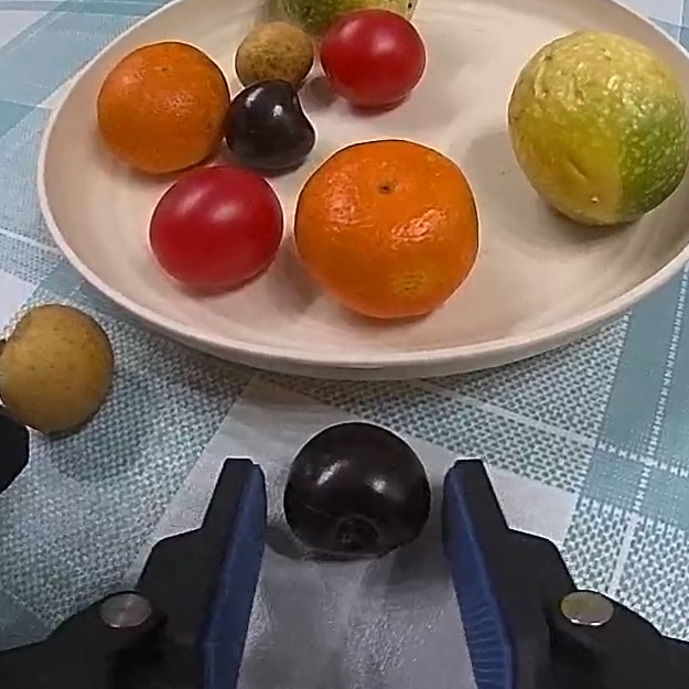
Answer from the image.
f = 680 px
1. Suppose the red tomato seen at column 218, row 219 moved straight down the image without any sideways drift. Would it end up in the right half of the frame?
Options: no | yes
no
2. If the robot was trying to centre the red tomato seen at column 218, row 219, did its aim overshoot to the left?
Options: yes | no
no
